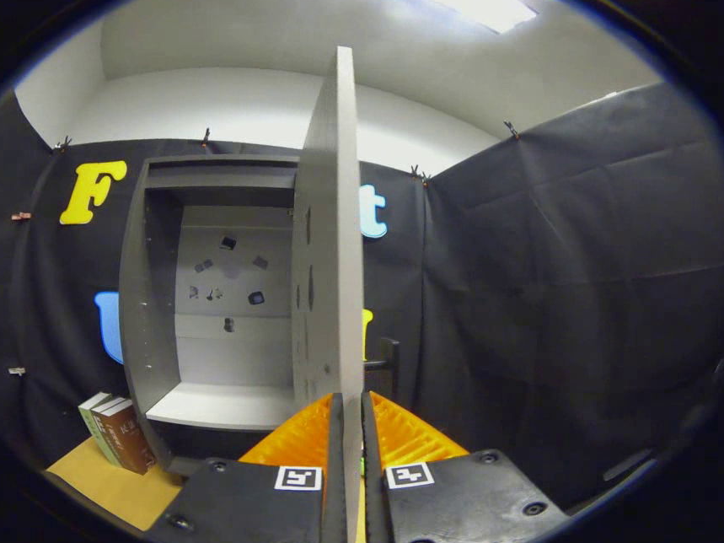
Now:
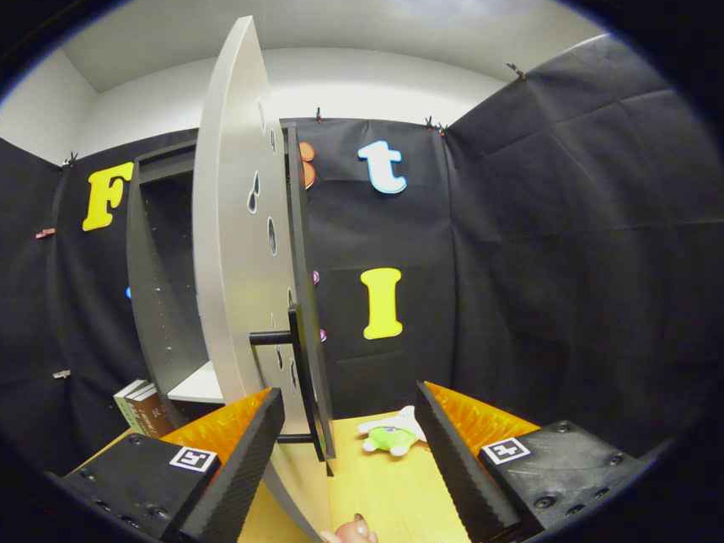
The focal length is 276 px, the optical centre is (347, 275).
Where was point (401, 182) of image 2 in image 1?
[382, 228]
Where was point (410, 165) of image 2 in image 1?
[391, 212]
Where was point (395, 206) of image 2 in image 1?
[374, 251]
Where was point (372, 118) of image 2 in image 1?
[362, 160]
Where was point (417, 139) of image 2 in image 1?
[401, 187]
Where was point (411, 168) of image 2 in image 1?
[392, 215]
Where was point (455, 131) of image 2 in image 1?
[438, 182]
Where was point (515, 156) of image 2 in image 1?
[493, 214]
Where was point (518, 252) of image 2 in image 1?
[484, 300]
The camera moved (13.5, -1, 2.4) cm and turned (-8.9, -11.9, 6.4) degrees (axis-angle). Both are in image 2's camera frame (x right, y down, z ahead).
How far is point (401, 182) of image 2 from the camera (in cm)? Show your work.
Match in image 1: (382, 228)
Lens distortion: too large to triangulate
Estimated depth ≈ 113.4 cm
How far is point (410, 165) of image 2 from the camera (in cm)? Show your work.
Match in image 1: (391, 212)
Lens distortion: too large to triangulate
Estimated depth ≈ 114.8 cm
